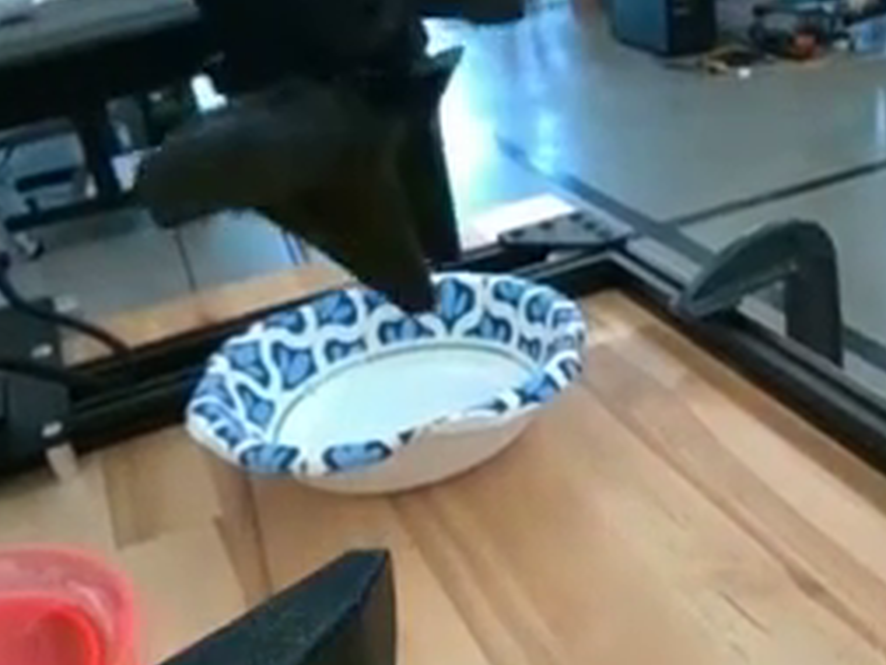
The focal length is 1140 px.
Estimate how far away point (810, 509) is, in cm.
45.4
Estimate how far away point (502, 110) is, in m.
4.235
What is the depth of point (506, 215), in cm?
77.6
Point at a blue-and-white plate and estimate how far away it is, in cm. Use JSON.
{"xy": [365, 393], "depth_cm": 56.6}
